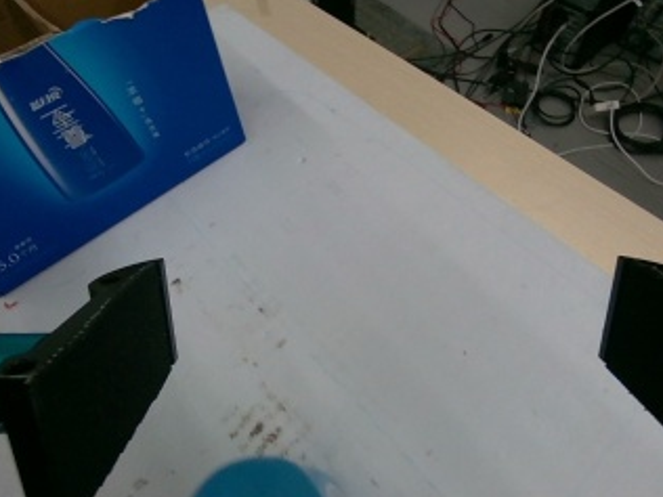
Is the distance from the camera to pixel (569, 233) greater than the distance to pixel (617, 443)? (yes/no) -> yes
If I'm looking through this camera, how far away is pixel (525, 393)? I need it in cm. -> 30 cm
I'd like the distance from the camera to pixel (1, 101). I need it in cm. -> 28 cm
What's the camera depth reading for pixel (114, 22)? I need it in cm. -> 29 cm
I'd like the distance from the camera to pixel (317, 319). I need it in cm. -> 34 cm
